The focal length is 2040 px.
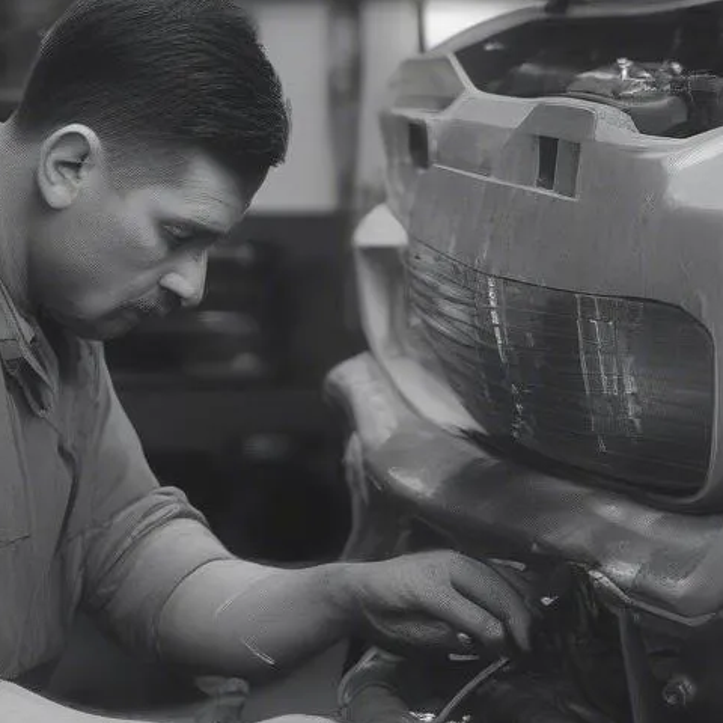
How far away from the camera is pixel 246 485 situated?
4.59 m

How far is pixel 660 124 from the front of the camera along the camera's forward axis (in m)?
1.88

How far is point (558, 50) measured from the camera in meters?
2.49

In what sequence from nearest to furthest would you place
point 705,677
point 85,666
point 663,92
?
1. point 705,677
2. point 663,92
3. point 85,666

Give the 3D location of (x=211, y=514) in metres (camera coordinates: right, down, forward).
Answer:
(-0.34, 0.34, 4.60)

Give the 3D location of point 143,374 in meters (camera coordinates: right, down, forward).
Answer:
(-0.48, 0.03, 4.54)

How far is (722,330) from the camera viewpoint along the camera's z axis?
151cm

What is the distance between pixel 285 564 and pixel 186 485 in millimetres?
288

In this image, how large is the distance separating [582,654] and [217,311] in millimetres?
2863

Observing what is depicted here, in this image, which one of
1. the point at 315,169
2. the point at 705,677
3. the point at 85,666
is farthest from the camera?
the point at 315,169

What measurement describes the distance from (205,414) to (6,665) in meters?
2.63

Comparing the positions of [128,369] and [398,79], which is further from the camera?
[128,369]

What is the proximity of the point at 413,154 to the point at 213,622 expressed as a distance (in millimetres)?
615

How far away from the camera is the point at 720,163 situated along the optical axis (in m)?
1.56

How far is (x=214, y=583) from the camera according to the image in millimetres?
2134

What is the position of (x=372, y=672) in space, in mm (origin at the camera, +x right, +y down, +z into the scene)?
(12, 319, 2097)

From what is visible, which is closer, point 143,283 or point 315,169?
point 143,283

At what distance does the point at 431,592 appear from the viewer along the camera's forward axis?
1.90 metres

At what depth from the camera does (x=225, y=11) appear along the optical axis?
1.82 metres

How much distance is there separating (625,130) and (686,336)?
21 centimetres

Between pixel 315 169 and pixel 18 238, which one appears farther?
pixel 315 169

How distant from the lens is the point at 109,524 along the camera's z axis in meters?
2.21

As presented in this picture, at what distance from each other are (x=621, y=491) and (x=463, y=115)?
1.67 feet
